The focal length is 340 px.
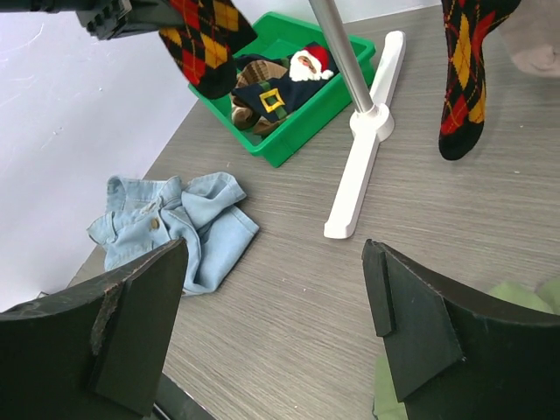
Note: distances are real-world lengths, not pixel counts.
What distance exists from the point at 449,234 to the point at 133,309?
1.132ft

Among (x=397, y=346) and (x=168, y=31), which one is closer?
(x=397, y=346)

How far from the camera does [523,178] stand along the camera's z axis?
0.355 meters

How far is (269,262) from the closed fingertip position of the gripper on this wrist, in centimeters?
31.8

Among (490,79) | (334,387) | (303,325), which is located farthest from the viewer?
(490,79)

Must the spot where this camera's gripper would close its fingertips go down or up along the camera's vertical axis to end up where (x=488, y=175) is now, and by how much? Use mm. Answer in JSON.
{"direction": "up", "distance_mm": 56}

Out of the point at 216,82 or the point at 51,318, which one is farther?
the point at 216,82

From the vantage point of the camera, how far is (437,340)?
8.3cm

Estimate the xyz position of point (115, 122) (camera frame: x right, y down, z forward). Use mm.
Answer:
(-373, -194, 764)

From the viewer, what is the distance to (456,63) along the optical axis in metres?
0.310

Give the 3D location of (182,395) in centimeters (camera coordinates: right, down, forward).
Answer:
(-12.4, 23.3, 42.7)

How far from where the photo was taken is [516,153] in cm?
37.3

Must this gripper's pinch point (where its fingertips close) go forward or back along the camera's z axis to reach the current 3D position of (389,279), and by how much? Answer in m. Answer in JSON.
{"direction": "back", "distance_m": 0.029}

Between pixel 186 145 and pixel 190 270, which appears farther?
pixel 186 145

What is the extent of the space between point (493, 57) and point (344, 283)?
366 mm

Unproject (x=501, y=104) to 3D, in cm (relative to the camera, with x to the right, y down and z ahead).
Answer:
(26.9, -12.8, 41.4)

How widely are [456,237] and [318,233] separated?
0.162 meters

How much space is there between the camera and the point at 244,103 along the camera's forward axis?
0.604 m

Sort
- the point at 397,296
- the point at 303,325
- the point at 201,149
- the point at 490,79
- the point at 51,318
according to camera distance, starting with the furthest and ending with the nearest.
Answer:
1. the point at 201,149
2. the point at 490,79
3. the point at 303,325
4. the point at 397,296
5. the point at 51,318

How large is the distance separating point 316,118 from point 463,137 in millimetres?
230

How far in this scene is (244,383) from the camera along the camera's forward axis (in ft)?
1.273

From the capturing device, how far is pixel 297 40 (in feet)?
2.327

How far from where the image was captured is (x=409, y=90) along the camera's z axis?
50.2 cm

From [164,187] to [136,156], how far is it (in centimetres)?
28.7

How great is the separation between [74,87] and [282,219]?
539 mm

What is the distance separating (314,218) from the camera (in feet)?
1.523

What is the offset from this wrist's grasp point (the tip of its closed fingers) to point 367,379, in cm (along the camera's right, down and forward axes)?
(8.5, 14.6, 17.9)
